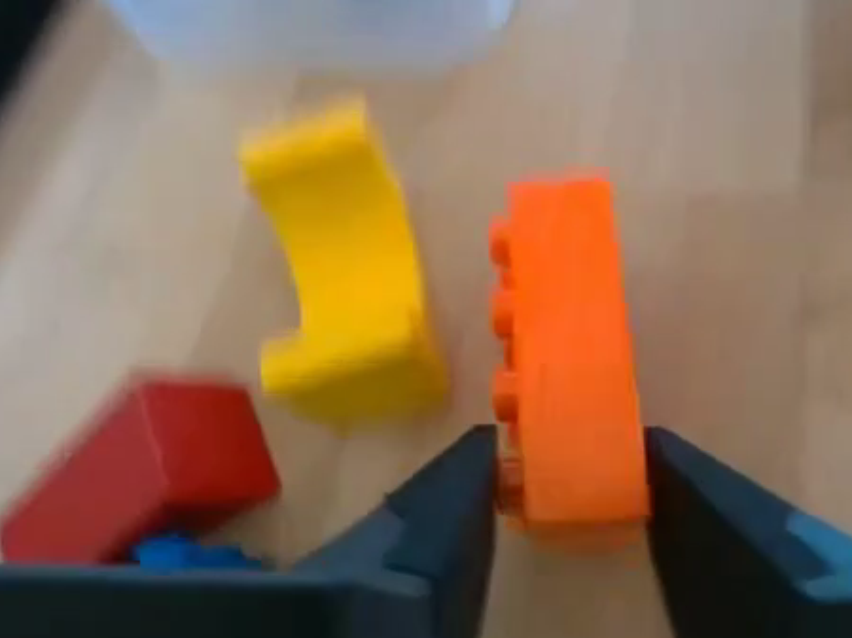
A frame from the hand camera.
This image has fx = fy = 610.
### I'm about to grab the red block at (146, 470). How wide is it? Report lengths in cm. Say it as you would aloud.
Three centimetres.

### How far is the blue block at (188, 555) away from the orange block at (565, 351)? Report lengths in cm. Say it as you would aloud.
Eight centimetres.

### Of the yellow block at (349, 267) and the red block at (146, 470), which is a longer way from the camera?
The yellow block.

### What is the depth value of the orange block at (565, 351)? Report lengths in cm. Say it as you would aloud.
Ten centimetres.

